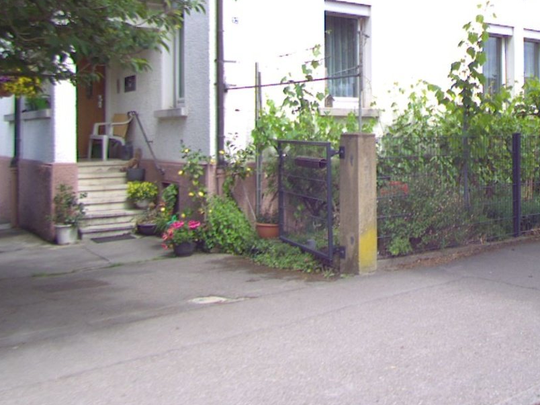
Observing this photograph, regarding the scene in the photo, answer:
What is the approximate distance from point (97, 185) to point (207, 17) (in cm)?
357

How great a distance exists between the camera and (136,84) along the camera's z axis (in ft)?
41.0

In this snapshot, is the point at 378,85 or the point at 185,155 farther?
the point at 378,85

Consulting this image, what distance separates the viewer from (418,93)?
38.0 ft

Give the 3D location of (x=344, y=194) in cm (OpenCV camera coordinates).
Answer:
(77, -8, 688)

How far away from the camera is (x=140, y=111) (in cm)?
1240

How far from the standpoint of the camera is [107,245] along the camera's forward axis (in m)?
10.3

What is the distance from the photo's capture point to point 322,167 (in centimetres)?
816

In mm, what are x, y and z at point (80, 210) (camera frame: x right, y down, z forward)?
(-2939, 86, 11334)

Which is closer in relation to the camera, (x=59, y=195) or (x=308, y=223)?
(x=308, y=223)

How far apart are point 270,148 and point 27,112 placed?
4.69 metres

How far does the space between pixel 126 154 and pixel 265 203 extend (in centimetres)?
336

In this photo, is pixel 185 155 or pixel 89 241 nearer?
pixel 185 155

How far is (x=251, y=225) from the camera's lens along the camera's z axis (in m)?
9.40

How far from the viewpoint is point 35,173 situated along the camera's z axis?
11740 millimetres

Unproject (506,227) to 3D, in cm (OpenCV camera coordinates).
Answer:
(315, 34, 861)

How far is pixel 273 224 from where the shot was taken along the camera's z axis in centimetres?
1025

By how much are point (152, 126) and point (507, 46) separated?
7.11 metres

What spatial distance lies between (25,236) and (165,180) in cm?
244

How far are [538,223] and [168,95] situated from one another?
6303mm

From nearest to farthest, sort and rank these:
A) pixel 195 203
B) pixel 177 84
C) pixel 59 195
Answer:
1. pixel 195 203
2. pixel 59 195
3. pixel 177 84

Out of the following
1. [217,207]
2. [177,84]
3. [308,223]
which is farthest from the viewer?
[177,84]

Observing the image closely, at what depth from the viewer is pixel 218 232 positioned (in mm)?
9288
